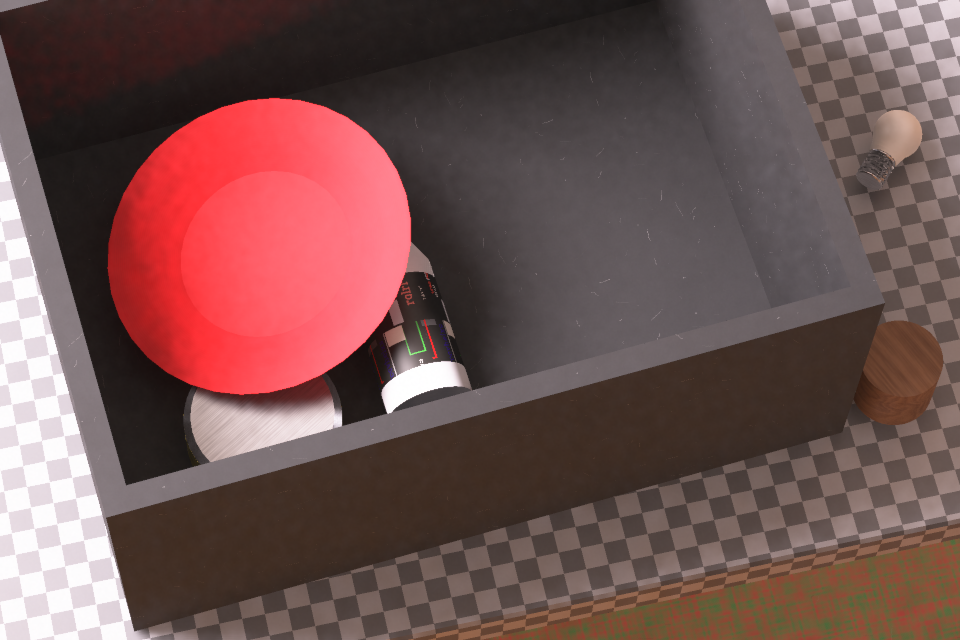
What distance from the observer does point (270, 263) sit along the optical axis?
1.698 meters

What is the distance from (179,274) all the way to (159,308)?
0.024 metres

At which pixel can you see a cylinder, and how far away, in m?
(899, 373), 1.685 m

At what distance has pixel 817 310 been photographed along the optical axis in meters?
1.556

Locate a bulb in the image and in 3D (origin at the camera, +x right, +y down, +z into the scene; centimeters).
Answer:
(889, 147), at (23.1, -9.7, 176.1)

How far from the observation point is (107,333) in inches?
67.93

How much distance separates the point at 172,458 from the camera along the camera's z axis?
1696 mm

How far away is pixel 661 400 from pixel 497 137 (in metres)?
0.256

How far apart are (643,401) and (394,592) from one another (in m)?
0.188

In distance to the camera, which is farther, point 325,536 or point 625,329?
point 625,329

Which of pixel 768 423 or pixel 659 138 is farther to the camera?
pixel 659 138

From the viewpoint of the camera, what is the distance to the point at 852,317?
1.563 meters

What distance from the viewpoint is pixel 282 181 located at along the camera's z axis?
171.3cm

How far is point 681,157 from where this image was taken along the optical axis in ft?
5.834

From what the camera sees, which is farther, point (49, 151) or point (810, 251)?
point (49, 151)

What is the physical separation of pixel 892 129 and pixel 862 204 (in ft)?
0.150

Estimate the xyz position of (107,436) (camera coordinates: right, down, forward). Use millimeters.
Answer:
(-181, 57, 1520)

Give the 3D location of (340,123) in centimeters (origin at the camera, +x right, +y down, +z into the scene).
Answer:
(-7.6, -10.7, 170.1)

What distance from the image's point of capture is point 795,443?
5.599 feet
